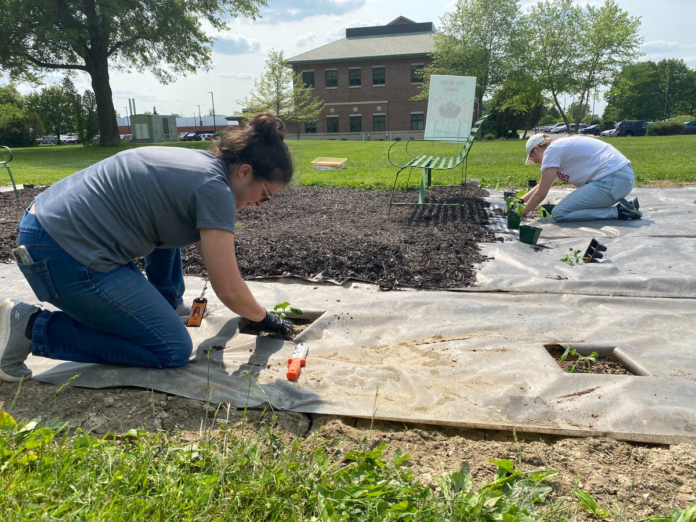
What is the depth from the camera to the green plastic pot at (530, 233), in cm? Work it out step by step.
Edges: (519, 229), (542, 229)
Real size across the line of sight ≈ 22.4 cm
Size in the image = 542 - 519 = 23 px
Focal length ≈ 470 px
Distance from the camera = focal length × real size / size in the image = 470 × 22.4 / 23 = 457.7 cm
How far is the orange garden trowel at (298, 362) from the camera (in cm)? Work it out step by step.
Edges: (300, 343), (293, 380)
Real size across the line of sight ≈ 18.8 cm
Size in the image = √((300 - 293)² + (380 - 343)²) = 38 px
Distance from the camera = focal length × real size / size in the image = 470 × 18.8 / 38 = 232.5 cm
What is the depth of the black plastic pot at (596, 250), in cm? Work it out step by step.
Edges: (596, 239), (585, 262)
Real size across the line of sight ≈ 21.7 cm
Size in the image = √((596 - 585)² + (262 - 239)²) = 25 px
Distance from the camera = focal length × real size / size in the image = 470 × 21.7 / 25 = 408.0 cm
